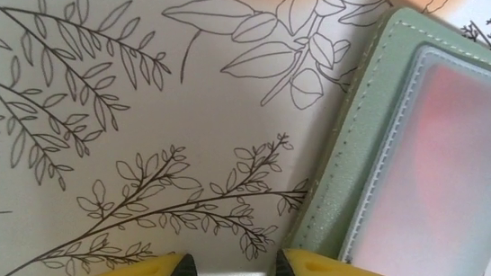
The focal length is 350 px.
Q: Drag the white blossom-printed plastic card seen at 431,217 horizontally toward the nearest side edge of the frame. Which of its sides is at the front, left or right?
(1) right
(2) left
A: (1)
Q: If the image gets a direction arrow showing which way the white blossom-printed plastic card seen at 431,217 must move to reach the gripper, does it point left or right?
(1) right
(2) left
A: (2)
